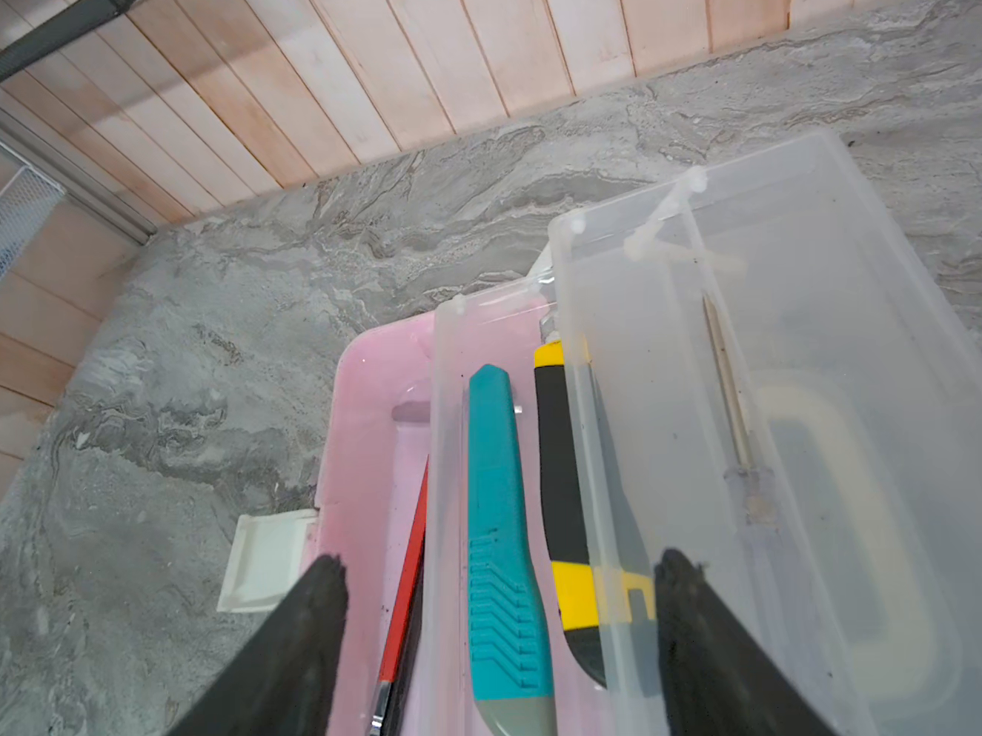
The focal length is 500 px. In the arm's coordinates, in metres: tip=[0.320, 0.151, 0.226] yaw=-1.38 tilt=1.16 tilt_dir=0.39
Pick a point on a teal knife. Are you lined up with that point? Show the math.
Teal knife: pixel (512, 677)
Spot straight below the gripper: (595, 625)
Gap right in the picture ≈ -0.046 m
Gap up in the picture ≈ -0.010 m
Picture right, in the arm's axes = (cos(yaw), sin(yaw)) = (cos(-1.38), sin(-1.38)) = (0.190, -0.982)
Picture up, in the arm's axes = (-sin(yaw), cos(yaw)) = (0.982, 0.190)
Move = gap right * picture right + gap up * picture up = -0.046 * (0.190, -0.982) + (-0.010) * (0.982, 0.190) = (-0.019, 0.043) m
Goal = tip + move = (0.320, 0.151) + (-0.019, 0.043) = (0.301, 0.194) m
Length of the move = sqrt((-0.019)^2 + 0.043^2) = 0.047 m
Lined up (within 0.02 m)? 0.047 >= 0.02, so no
